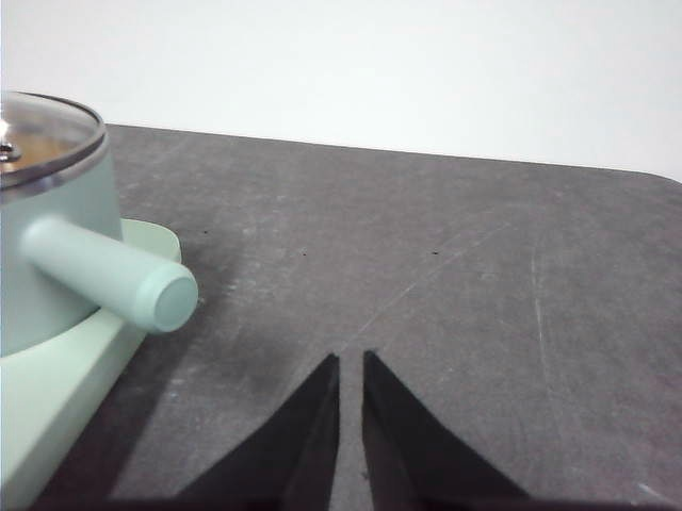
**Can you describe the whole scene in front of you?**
I see a dark, scuffed grey surface with a plain white background behind it. At the left edge there is a pale green pot with a handle and a see-through lid, sitting on a pale green base. My two dark gripper fingers are at the bottom, and most of the surface ahead is empty.

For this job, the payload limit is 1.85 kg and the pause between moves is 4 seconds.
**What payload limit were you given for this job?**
The payload limit for this job is 1.85 kg.

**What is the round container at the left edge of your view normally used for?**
Cooking food

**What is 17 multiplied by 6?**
102

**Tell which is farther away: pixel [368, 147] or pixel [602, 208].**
pixel [368, 147]

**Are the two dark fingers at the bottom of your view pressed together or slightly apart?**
Slightly apart

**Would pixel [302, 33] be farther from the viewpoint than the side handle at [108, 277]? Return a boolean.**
true

